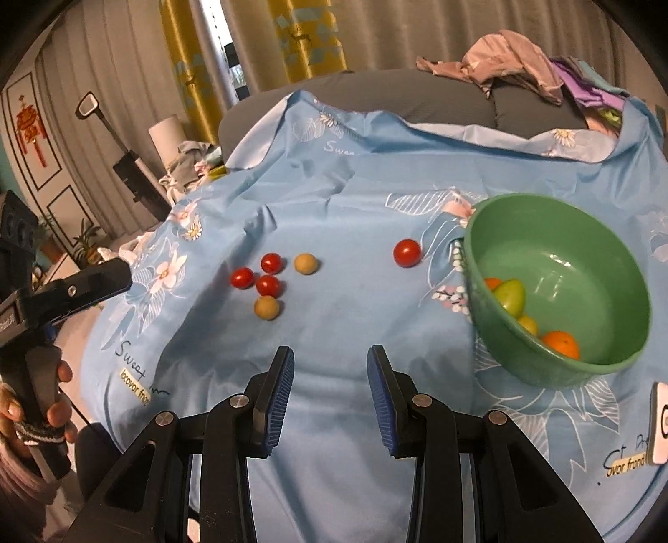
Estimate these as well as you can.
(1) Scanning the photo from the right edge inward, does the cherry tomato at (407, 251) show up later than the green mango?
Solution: yes
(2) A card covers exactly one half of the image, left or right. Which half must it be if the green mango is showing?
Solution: left
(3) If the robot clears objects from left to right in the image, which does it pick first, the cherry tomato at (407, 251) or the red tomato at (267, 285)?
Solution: the red tomato
